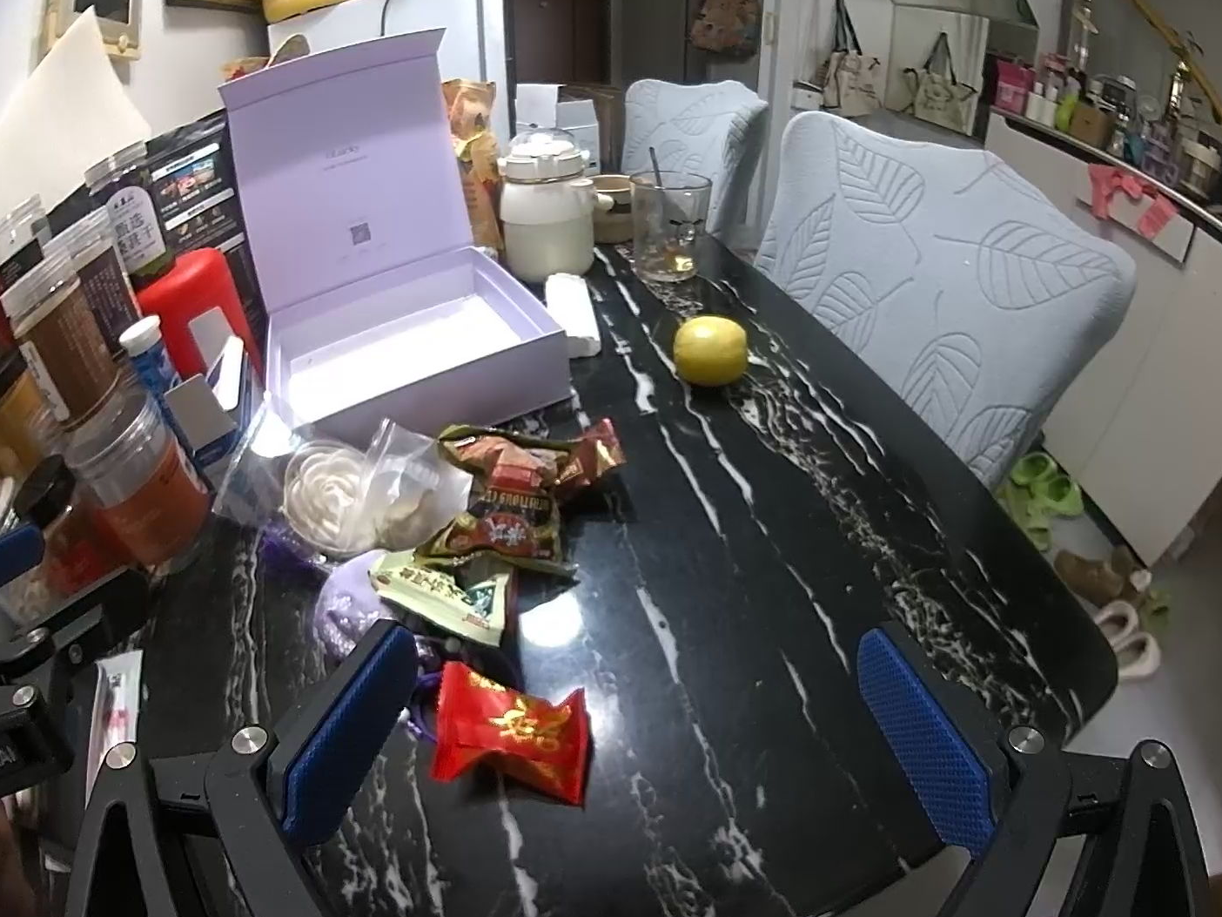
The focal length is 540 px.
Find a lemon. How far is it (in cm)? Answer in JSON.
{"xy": [709, 344], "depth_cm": 38.2}
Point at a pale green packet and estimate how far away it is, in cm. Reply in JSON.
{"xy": [477, 611], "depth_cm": 22.2}
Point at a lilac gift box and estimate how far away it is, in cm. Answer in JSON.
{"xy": [395, 320], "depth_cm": 49.1}
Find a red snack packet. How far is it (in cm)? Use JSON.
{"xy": [526, 738], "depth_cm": 19.2}
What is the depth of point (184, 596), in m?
0.26
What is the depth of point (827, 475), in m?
0.35
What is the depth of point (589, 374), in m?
0.43
